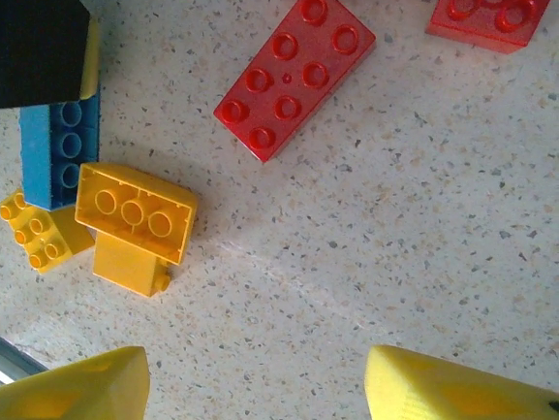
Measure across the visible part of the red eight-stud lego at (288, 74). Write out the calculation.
Real span ≈ 6.3 cm
Edge pixels: (233, 134), (348, 9)
Span in the image = √((348 - 233)² + (134 - 9)²) = 170 px
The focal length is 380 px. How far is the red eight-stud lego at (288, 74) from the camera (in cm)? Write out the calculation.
Distance = focal length × real span / span in the image = 380 × 6.3 / 170 = 14.1 cm
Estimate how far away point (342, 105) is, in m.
0.163
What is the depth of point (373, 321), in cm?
18.6
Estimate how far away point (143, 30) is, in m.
0.182
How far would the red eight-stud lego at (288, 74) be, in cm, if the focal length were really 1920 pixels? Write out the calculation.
Distance = focal length × real span / span in the image = 1920 × 6.3 / 170 = 71.2 cm
